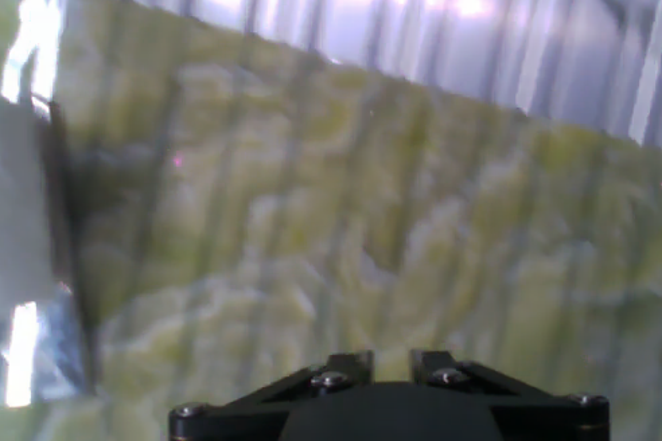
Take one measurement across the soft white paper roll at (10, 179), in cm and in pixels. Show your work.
Physical size ≈ 11.0 cm
Edges: (10, 104), (10, 317)
Size in pixels = 317 - 104 = 213 px
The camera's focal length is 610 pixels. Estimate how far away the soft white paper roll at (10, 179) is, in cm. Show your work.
Distance from the camera = focal length × physical size / size in pixels = 610 × 11.0 / 213 = 31.5 cm
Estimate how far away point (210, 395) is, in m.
0.396
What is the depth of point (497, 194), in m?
0.405
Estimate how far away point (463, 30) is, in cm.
40.0
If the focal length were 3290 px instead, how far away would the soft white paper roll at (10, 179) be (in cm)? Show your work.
Distance from the camera = focal length × physical size / size in pixels = 3290 × 11.0 / 213 = 169.9 cm
